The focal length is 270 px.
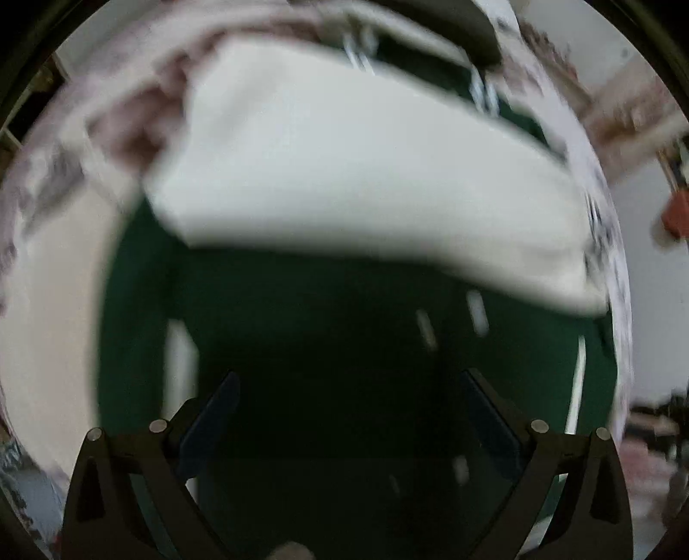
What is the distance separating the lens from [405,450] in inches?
5.56

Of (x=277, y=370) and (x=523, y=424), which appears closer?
(x=523, y=424)

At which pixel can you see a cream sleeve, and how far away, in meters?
(345, 164), 0.162 meters

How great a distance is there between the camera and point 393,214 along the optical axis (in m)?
0.16

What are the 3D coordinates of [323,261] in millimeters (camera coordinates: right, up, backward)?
(-14, 19, -157)

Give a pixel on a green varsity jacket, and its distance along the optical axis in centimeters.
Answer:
[327, 310], 15.3 centimeters

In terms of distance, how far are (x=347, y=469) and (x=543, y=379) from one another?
17.1 cm

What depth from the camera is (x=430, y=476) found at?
13.6 centimetres

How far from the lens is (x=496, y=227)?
18.2cm

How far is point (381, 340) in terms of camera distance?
155mm

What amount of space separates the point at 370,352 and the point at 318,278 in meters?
0.05

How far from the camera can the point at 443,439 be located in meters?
0.15

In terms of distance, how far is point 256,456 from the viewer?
0.13 meters

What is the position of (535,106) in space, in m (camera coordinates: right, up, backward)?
(0.329, 0.326, -0.284)

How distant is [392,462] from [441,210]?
17.0cm

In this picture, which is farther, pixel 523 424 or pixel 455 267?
pixel 455 267

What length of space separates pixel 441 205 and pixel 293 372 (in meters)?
0.15

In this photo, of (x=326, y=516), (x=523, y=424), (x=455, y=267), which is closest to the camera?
(x=523, y=424)

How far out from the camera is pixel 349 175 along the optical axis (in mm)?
161
